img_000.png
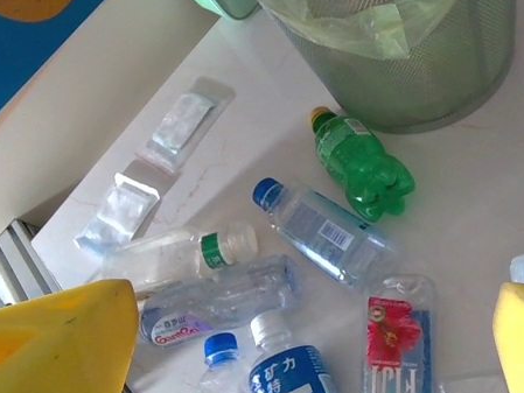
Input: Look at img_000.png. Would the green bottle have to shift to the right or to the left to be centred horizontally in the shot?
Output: Left.
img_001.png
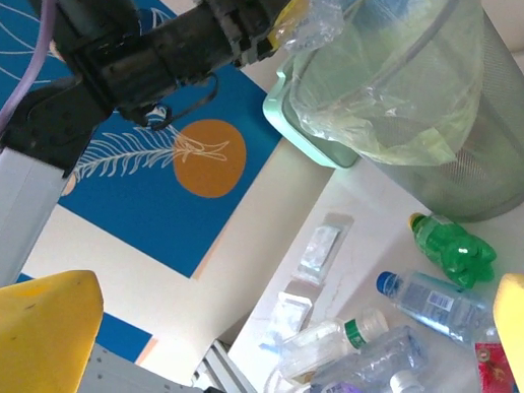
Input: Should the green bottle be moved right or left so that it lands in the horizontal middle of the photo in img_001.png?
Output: Left.
